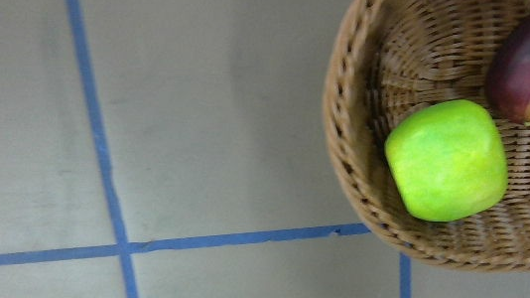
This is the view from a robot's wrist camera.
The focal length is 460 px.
Question: What gripper opening do I need for the lime green apple at pixel (446, 155), in cm? Round it.
Answer: It measures about 7 cm.

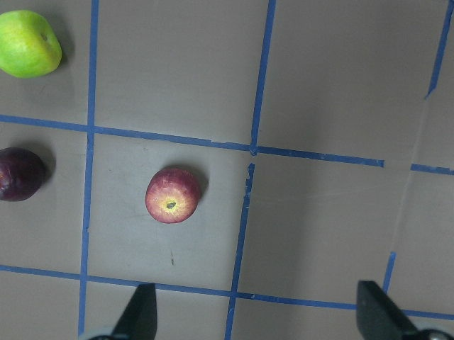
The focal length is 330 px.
Question: What gripper opening do I need for the red apple at pixel (172, 196), in cm? Round it.
Answer: It measures about 7 cm.

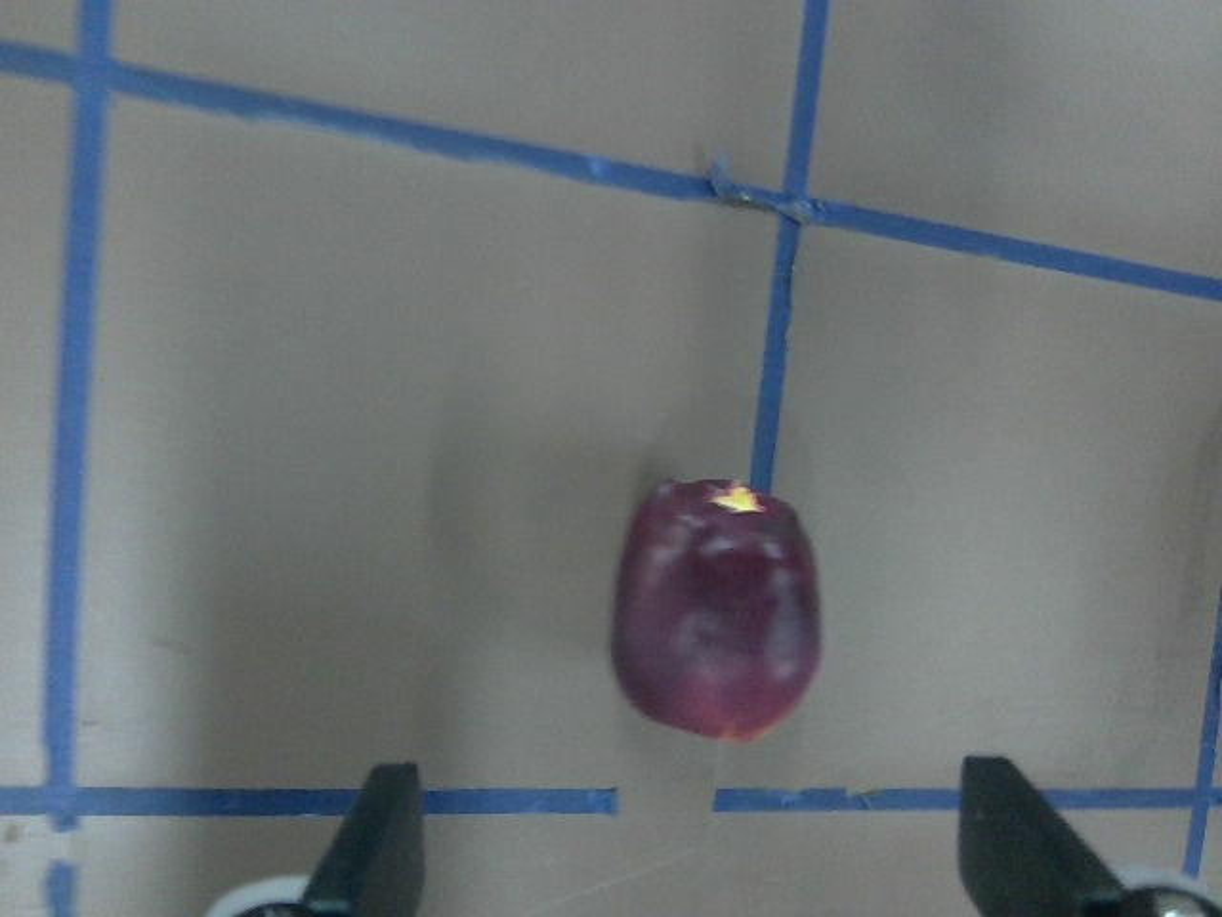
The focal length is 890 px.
Question: What gripper opening do I need for the dark maroon apple at pixel (715, 631), in cm? Round it.
Answer: It measures about 7 cm.

